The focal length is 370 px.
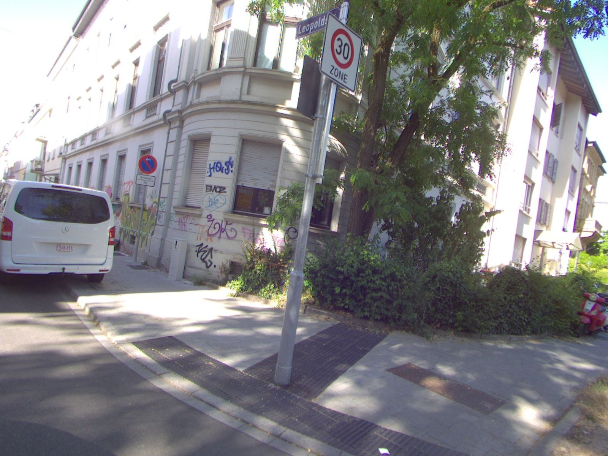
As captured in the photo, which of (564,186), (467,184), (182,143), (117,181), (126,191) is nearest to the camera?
(467,184)

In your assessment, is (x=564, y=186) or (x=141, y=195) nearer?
(x=141, y=195)

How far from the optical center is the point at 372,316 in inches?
283

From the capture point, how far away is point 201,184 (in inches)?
385

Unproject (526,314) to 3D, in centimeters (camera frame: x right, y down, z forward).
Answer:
(462, 175, 809)

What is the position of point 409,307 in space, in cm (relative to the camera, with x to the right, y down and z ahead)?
(193, 140, 699)

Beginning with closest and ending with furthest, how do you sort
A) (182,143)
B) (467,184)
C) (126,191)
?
(467,184) < (182,143) < (126,191)

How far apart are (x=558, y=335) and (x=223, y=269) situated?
8648 mm

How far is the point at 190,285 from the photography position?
868 centimetres

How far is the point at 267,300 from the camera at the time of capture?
25.3ft

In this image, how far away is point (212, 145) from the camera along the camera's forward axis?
9353 millimetres

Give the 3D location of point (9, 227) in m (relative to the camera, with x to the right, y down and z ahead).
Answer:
(-4.89, -0.01, 5.94)

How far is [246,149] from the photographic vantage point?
9.30 m

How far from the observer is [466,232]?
868 centimetres

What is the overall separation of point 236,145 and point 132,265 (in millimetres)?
4878

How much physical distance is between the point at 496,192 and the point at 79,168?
2242cm

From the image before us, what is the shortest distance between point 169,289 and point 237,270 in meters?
1.80

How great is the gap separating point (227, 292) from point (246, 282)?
598mm

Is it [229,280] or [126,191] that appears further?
[126,191]

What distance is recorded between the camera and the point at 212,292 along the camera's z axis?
8271 mm

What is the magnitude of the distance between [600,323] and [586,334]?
1.77ft

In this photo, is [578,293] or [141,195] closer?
[578,293]

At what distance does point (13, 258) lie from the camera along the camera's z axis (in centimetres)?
592
